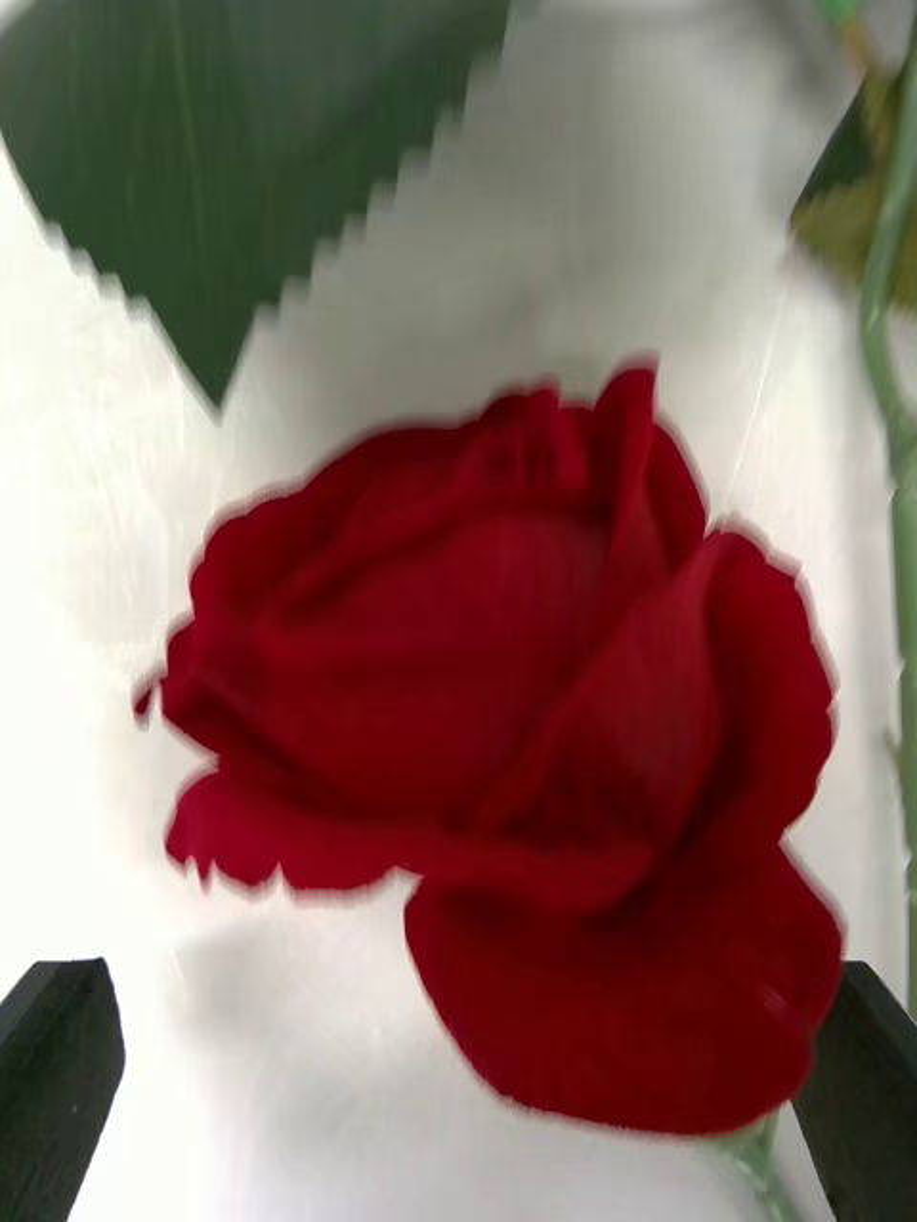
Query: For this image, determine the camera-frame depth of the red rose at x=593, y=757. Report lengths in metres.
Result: Approximately 0.075 m.
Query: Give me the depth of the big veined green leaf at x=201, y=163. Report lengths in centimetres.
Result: Approximately 7.3 cm.
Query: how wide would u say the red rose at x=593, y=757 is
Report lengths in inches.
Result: Approximately 2.8 in.
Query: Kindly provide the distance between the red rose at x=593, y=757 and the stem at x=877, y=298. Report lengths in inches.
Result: Approximately 4.1 in.
